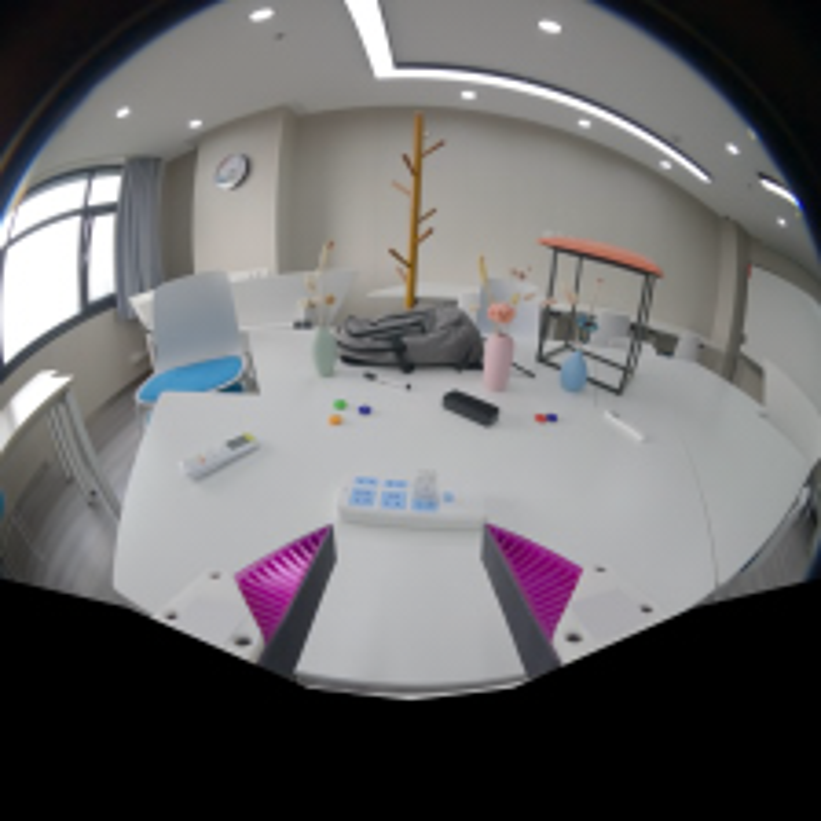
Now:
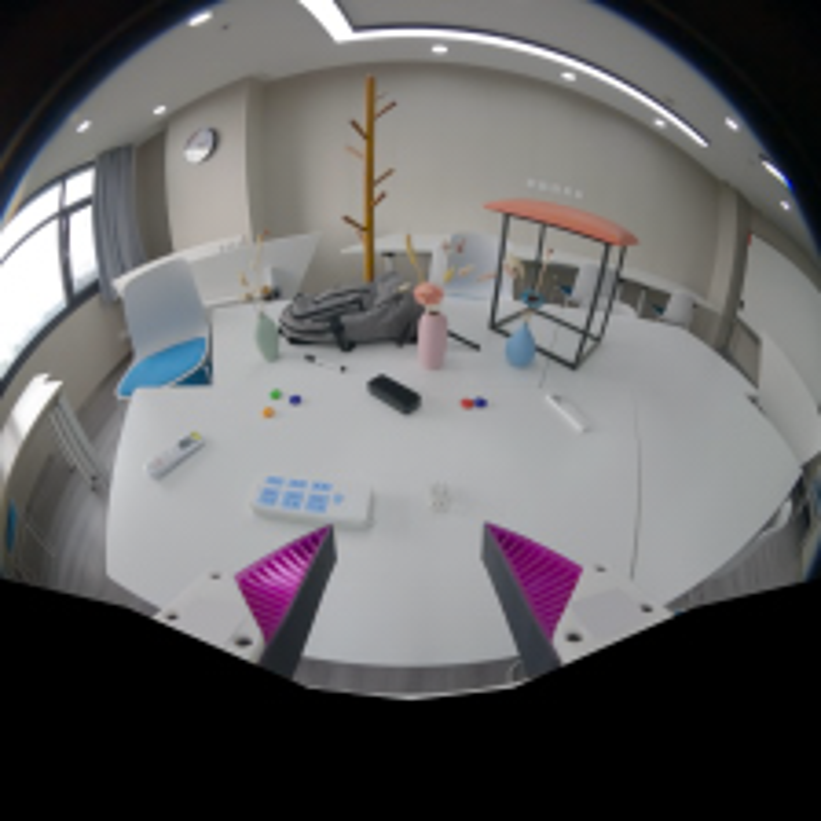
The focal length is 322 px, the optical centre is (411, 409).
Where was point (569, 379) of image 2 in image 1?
[618, 402]
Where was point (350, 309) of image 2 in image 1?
[410, 331]
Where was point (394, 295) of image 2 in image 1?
[455, 319]
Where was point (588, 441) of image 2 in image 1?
[649, 449]
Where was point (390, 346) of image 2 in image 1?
[449, 370]
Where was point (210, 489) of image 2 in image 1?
[273, 492]
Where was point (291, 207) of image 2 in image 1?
[317, 247]
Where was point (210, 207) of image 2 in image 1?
[237, 236]
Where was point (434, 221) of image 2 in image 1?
[456, 271]
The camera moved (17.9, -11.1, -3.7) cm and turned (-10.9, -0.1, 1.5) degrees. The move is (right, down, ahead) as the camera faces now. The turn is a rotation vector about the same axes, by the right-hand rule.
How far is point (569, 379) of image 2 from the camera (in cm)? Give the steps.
In image 1: (618, 402)
Lens distortion: too large to triangulate
Depth ≈ 87.7 cm
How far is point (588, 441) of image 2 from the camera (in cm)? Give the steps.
In image 1: (649, 449)
Lens distortion: too large to triangulate
Depth ≈ 67.2 cm
